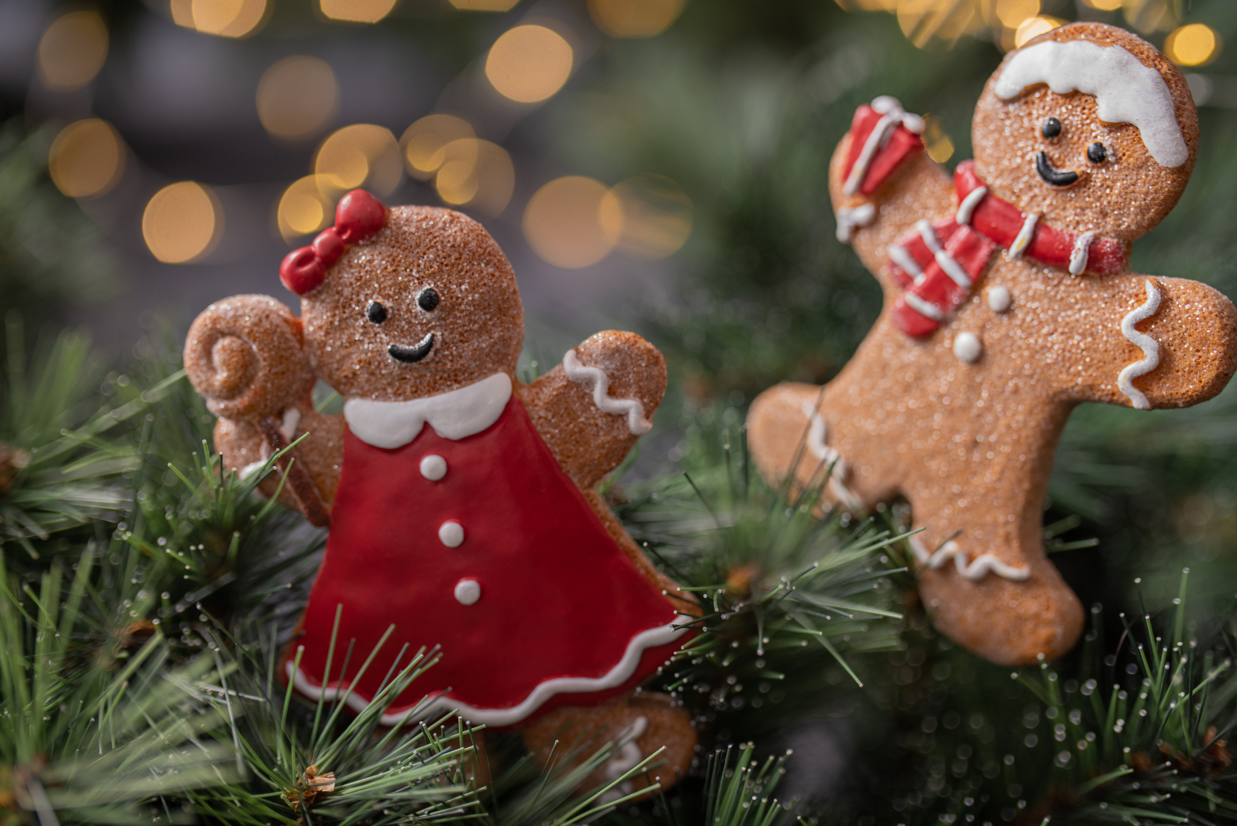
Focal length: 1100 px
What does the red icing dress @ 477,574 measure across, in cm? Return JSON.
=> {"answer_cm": 5.7}
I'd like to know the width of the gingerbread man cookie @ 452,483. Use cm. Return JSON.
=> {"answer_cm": 7.8}
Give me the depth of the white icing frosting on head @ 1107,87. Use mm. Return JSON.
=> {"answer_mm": 170}
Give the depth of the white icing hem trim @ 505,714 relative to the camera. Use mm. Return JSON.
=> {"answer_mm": 175}
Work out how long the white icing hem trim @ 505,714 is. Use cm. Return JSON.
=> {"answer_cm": 6.1}
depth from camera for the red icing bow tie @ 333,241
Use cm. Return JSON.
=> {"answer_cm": 17.2}
